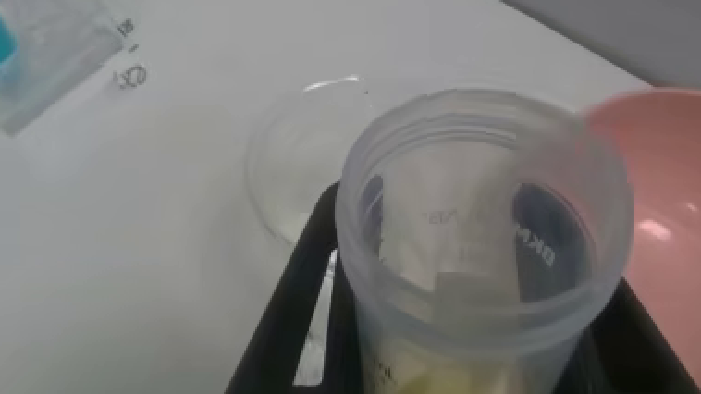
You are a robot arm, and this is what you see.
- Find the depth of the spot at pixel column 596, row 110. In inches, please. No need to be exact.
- Approx. 10in.
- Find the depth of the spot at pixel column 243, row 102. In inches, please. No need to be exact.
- Approx. 14in.
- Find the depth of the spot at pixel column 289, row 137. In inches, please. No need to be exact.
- Approx. 14in.
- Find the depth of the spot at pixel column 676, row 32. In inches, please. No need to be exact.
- Approx. 13in.
